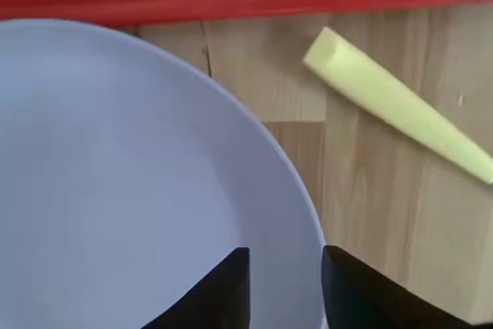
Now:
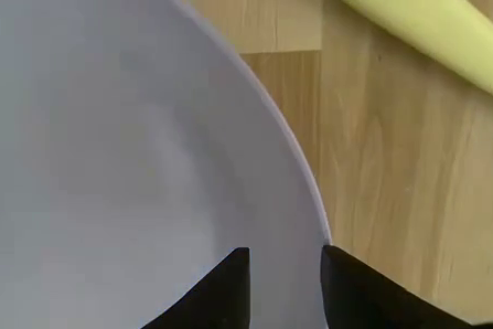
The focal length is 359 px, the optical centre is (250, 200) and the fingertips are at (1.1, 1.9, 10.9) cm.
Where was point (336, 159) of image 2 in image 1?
[334, 196]
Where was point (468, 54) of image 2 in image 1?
[422, 130]
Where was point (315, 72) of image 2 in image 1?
[321, 136]
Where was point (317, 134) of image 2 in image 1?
[321, 178]
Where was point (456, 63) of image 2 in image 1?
[414, 135]
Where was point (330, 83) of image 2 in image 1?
[331, 143]
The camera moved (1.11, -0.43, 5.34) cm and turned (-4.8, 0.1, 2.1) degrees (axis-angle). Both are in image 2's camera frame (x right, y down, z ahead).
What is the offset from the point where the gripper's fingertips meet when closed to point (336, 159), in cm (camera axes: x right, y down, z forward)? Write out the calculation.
Same point in image 1: (334, 196)
Lens distortion: small
Corrected for the turn = (334, 196) rotated by (4.8, -0.1, -2.1) degrees = (333, 163)
Parallax in y = 163 - 159 = 4 px, too small to triangulate
Depth ~ 13.4 cm
Right of the camera = (x - centre x) * depth / focal length = (336 - 250) * 13.4 / 359 = 3.2 cm
Down from the camera = (y - centre y) * depth / focal length = (159 - 200) * 13.4 / 359 = -1.5 cm
From the fingertips = (right, down, depth) - fingertips = (3.2, -1.5, 13.4) - (1.1, 1.9, 10.9) = (2.1, -3.4, 2.5) cm
Between the fingers? no
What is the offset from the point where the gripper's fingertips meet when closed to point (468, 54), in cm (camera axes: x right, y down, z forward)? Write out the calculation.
Same point in image 1: (422, 130)
Lens distortion: small
Corrected for the turn = (422, 130) rotated by (4.8, -0.1, -2.1) degrees = (422, 92)
Parallax in x = 422 - 468 = -46 px
Pixels from centre = 422 - 250 = 172 px
Depth = (focal length * move right - pixels from centre * move ahead) / parallax = (359 * 1.11 - 172 * 5.34) / (-46) = (398.49 - 918.48) / (-46) = -519.99 / (-46) = 11.3 cm
Right of the camera = (x - centre x) * depth / focal length = (468 - 250) * 11.3 / 359 = 6.9 cm
Down from the camera = (y - centre y) * depth / focal length = (54 - 200) * 11.3 / 359 = -4.6 cm
From the fingertips = (right, down, depth) - fingertips = (6.9, -4.6, 11.3) - (1.1, 1.9, 10.9) = (5.8, -6.5, 0.4) cm
Between the fingers? no
